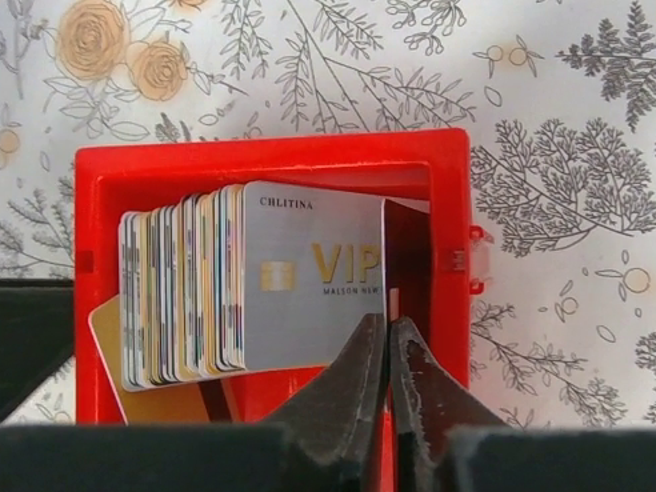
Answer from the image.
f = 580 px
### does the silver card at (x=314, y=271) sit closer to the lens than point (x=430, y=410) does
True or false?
False.

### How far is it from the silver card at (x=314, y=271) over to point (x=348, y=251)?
1.4cm.

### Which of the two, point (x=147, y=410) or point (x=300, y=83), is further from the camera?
Point (x=300, y=83).

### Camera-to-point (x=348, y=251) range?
18.4cm.

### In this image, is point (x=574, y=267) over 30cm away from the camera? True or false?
False.

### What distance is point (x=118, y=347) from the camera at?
18.4cm.

